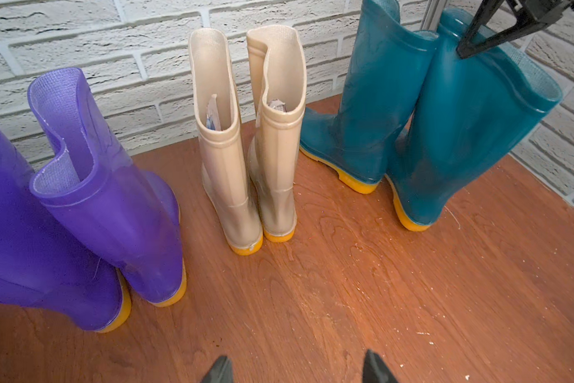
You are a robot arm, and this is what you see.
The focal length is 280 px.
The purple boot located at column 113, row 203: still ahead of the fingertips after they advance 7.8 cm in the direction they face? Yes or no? yes
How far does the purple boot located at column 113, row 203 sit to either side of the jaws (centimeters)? Should be 15 cm left.
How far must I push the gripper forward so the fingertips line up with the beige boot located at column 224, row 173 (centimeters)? 20 cm in the pointing direction.
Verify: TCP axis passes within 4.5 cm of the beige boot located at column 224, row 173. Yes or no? no
